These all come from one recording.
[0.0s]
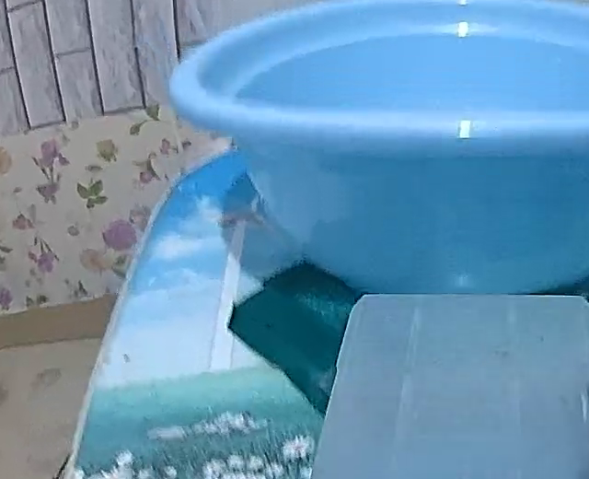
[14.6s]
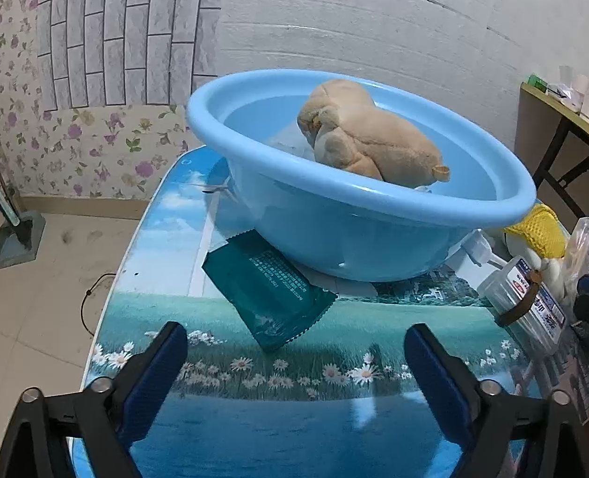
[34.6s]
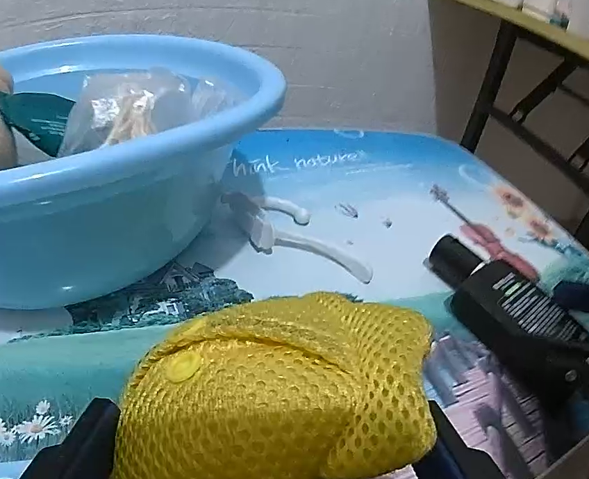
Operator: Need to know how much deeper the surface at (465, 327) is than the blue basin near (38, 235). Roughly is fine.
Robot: 3 inches
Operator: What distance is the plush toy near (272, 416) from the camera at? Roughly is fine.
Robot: 3 inches
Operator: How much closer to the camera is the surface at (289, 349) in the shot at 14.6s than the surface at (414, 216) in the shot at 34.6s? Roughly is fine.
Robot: 7 inches
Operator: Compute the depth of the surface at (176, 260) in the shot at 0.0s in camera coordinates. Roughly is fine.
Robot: 12 inches
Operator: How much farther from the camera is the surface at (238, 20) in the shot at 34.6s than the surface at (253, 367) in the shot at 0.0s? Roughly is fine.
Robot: 20 inches
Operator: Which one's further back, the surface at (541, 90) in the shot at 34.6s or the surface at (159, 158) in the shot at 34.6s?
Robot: The surface at (541, 90) in the shot at 34.6s
